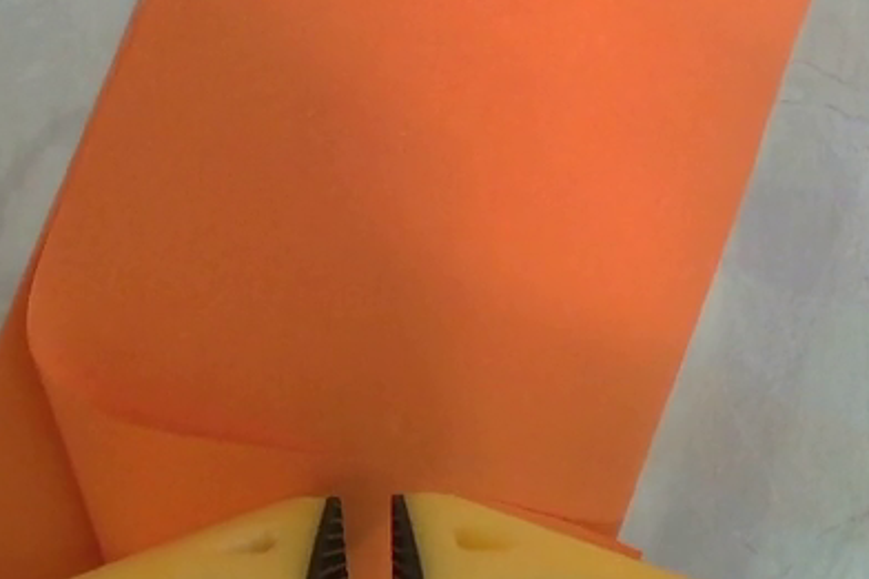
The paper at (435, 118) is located 46 millimeters from the end effector's fingertips.
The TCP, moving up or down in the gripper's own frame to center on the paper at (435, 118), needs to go 40 millimeters up.
